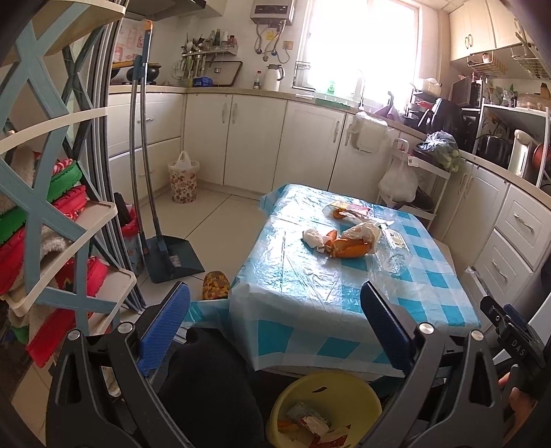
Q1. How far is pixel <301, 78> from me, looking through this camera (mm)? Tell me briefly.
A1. The z-distance from the camera to pixel <301, 78> is 1573 mm.

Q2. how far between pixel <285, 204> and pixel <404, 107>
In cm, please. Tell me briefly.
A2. The Euclidean distance from pixel <285, 204> to pixel <404, 107> measures 171.9 cm.

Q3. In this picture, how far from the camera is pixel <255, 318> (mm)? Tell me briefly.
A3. The depth of pixel <255, 318> is 284 mm.

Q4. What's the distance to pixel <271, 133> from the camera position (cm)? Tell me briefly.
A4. The z-distance from the camera to pixel <271, 133> is 130.1 cm.

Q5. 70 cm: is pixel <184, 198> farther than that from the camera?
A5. Yes

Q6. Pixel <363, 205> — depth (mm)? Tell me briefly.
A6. Pixel <363, 205> sits 651 mm from the camera.

